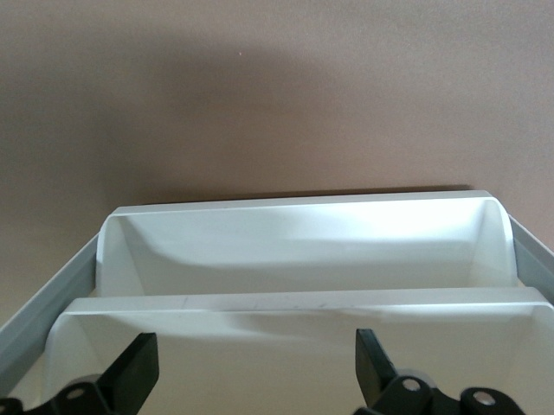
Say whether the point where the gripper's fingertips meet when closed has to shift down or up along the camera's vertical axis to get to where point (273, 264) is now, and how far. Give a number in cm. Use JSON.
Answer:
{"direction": "up", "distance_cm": 2.5}

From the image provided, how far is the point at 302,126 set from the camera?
212 mm

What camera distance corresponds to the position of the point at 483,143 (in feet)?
0.693

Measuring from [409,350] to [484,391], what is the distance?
0.268 ft

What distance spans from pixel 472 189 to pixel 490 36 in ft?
0.309

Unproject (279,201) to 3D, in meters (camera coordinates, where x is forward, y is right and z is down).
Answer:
(0.220, 0.000, -0.007)

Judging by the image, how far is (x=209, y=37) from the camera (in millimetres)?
190

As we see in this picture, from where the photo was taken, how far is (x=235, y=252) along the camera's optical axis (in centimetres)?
23.7

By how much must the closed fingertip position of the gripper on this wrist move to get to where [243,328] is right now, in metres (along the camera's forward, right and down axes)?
(0.011, -0.009, -0.001)

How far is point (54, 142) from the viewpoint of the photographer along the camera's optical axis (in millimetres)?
226

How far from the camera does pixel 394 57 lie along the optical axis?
190mm

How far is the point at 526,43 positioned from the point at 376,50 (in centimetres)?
8.1

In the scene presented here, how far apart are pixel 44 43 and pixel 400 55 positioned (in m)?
0.207

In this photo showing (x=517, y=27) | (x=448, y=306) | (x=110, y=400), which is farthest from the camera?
(x=517, y=27)

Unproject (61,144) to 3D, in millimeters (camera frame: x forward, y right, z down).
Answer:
(227, -148, -45)

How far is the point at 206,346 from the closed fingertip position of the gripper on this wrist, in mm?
37

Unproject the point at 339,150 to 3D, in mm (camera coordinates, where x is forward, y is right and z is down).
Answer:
(219, 39, -39)

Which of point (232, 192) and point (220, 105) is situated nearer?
point (220, 105)

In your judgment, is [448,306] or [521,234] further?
[521,234]

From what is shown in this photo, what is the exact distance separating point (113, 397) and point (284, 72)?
0.178 meters

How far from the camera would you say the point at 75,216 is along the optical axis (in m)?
0.255

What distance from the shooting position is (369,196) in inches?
8.51

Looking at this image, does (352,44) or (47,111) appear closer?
(352,44)

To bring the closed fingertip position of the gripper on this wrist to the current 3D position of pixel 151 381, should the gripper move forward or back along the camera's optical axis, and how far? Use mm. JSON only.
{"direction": "back", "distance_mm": 21}

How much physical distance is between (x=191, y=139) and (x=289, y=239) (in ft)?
0.305

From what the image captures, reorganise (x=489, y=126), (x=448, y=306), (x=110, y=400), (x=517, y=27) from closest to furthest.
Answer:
1. (x=110, y=400)
2. (x=448, y=306)
3. (x=517, y=27)
4. (x=489, y=126)

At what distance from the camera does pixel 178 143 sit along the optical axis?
222mm
